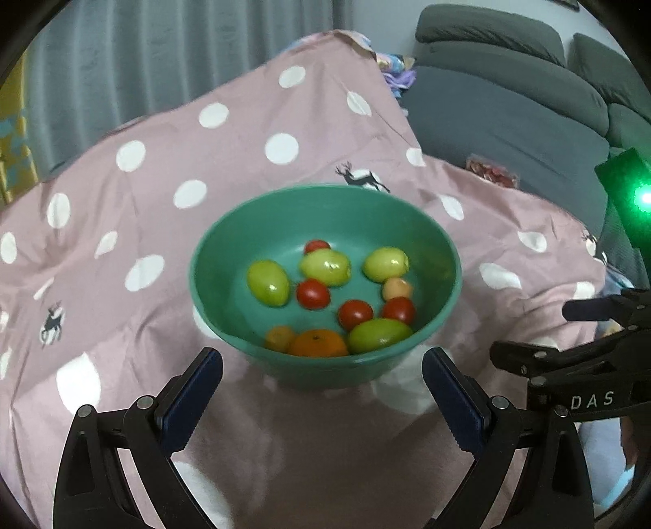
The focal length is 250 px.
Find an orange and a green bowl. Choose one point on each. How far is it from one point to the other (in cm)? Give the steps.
Orange: at (320, 342), depth ~ 16.5 cm
Green bowl: at (358, 221), depth ~ 26.8 cm
Difference across the image ~ 11.3 cm
Depth difference = 26.8 - 16.5 = 10.3 cm
Total distance = sqrt(difference across the image**2 + depth difference**2) = sqrt(11.3**2 + 10.3**2) = 15.3 cm
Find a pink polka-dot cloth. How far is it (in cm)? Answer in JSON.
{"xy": [240, 147], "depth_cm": 43.8}
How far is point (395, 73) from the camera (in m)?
0.528
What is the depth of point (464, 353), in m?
0.181
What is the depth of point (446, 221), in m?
0.366
